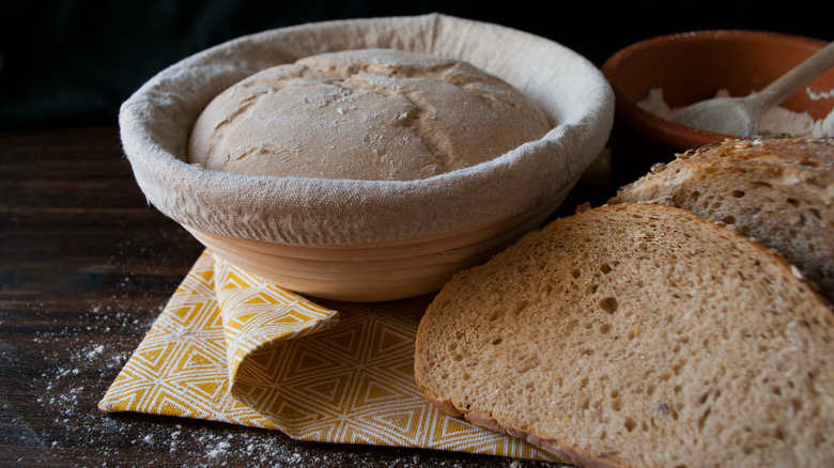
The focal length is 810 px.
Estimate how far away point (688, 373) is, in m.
0.305
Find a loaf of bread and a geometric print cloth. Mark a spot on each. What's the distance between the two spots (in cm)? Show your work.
Loaf of bread: at (365, 120), depth ≈ 37.4 cm
Geometric print cloth: at (291, 365), depth ≈ 37.3 cm
Offset across the image ≈ 11.8 cm
Depth offset = 37.4 - 37.3 = 0.1 cm
Distance = √(offset across the image² + depth offset²) = √(11.8² + 0.1²) = 11.8 cm
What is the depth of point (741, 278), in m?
0.312
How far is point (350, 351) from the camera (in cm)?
38.0
